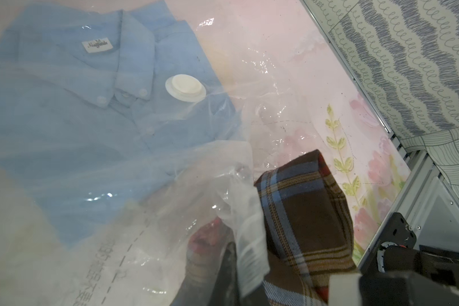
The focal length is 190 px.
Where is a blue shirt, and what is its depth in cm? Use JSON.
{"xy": [78, 120], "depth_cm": 25.4}
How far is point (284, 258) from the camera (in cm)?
14.3
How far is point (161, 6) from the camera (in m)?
0.331
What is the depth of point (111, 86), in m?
0.276
